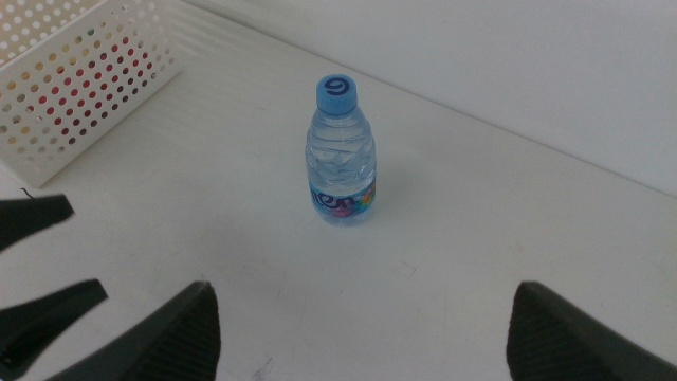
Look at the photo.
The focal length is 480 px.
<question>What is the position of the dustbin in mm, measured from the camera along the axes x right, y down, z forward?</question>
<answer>(-252, -122, 493)</answer>
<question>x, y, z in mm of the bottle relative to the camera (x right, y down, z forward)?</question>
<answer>(8, -33, 394)</answer>
